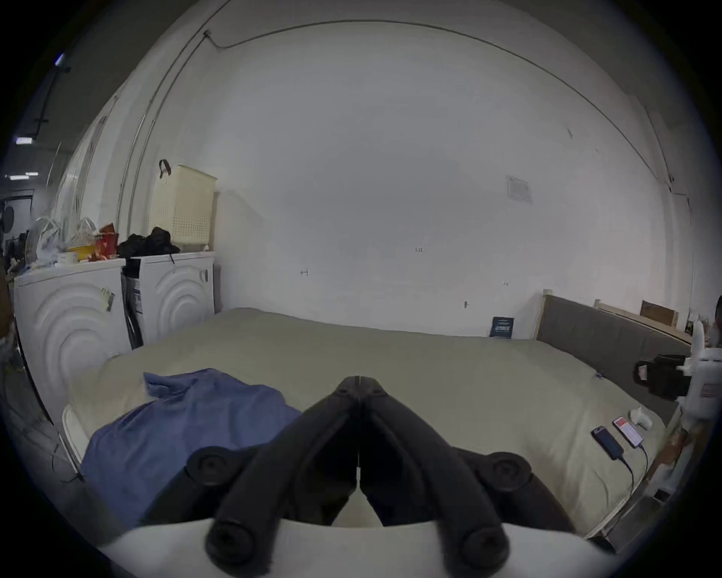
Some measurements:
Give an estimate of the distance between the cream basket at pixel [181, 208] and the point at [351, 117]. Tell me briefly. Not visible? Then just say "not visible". Best guess: 1.134 m.
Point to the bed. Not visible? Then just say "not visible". [410, 364]
